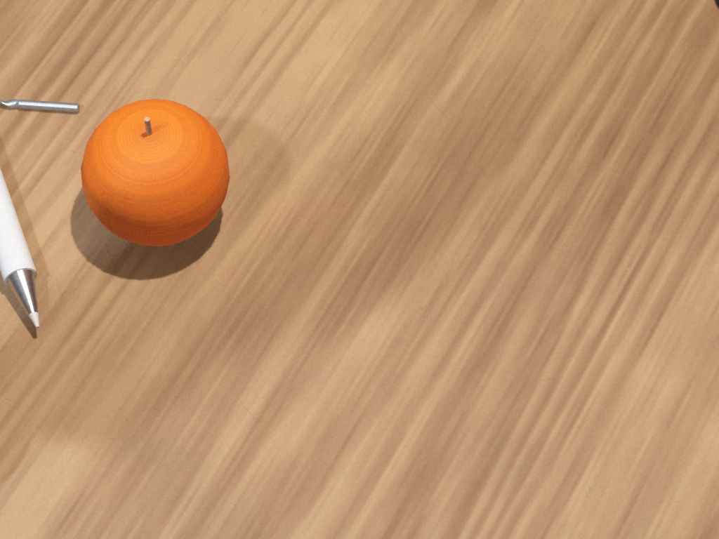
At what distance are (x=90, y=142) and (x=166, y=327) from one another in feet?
0.286

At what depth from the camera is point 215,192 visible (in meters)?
0.909

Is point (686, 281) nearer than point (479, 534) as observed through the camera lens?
No

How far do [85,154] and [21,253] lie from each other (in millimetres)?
52

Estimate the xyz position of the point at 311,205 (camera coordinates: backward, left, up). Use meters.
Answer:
(-0.950, 0.022, 0.029)

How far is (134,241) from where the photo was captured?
915mm

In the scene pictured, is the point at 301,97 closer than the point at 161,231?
No

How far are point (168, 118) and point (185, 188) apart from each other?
0.032 metres

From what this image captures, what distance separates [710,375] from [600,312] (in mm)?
55

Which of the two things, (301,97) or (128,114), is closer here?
(128,114)

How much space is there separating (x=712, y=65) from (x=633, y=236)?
10.5 cm

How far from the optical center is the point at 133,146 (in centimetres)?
89.6

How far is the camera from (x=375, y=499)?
2.861 ft

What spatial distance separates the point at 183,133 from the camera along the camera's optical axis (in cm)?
90.1

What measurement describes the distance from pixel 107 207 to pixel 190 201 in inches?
1.42

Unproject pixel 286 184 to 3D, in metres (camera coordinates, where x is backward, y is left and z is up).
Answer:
(-0.956, 0.033, 0.039)

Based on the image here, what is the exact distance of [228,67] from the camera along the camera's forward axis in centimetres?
99.2

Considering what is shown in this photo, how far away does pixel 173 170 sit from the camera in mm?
894

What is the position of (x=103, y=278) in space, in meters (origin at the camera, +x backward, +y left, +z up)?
(-0.930, 0.113, -0.004)

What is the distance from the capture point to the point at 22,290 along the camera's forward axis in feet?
2.996

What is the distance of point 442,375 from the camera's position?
0.903 meters
